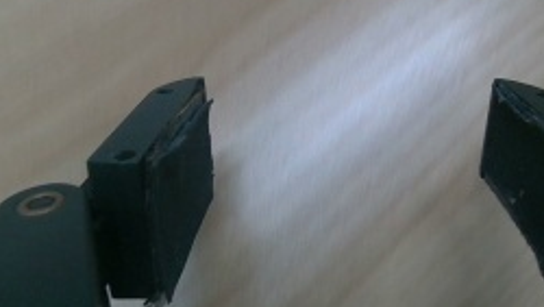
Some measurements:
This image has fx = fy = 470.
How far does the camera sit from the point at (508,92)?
I'd say 0.092 m.
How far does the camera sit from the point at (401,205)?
I'd say 0.117 m.
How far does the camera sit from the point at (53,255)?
I'd say 0.064 m.
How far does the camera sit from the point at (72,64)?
I'd say 0.132 m.
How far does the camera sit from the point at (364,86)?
I'd say 0.127 m.
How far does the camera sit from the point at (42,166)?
I'd say 0.124 m.
